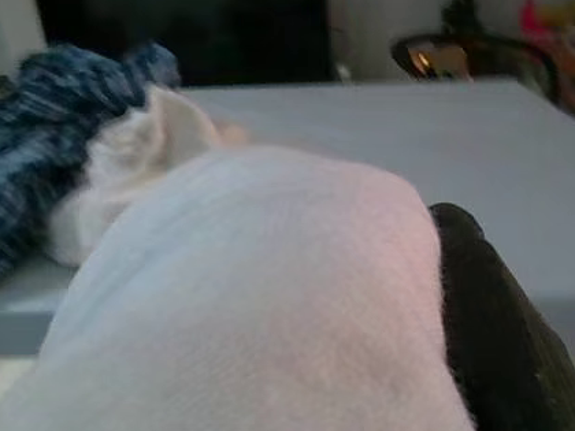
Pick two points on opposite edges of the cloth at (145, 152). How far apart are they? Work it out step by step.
True size ≈ 15.1 cm
Opposite edges: (49, 225), (201, 111)
Size in the image = √((201 - 49)² + (225 - 111)²) = 190 px
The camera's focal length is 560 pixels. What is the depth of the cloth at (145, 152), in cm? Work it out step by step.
Distance = focal length · true size / size in the image = 560 · 15.1 / 190 = 44.5 cm
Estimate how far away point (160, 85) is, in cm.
55.6
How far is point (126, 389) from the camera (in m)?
0.073
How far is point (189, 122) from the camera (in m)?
0.475
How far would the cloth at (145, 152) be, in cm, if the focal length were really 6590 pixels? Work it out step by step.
Distance = focal length · true size / size in the image = 6590 · 15.1 / 190 = 523.7 cm
